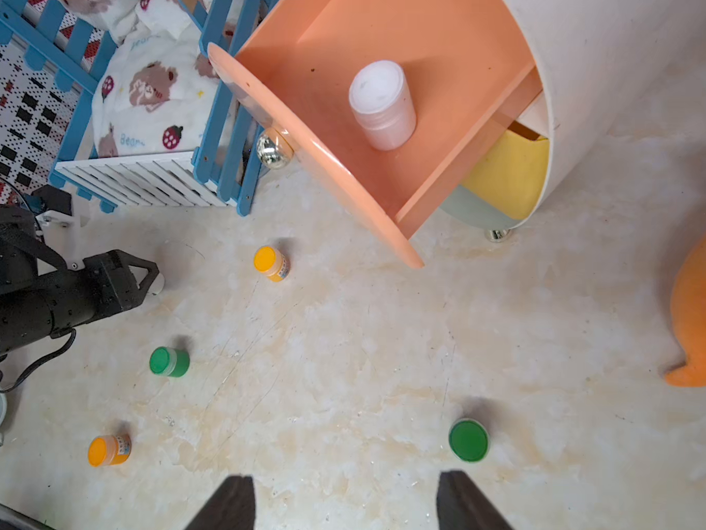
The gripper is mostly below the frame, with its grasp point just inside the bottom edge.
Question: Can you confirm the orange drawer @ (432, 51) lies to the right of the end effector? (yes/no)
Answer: yes

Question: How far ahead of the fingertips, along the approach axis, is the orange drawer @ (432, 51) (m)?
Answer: 0.208m

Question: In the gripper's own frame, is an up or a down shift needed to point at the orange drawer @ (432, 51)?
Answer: up

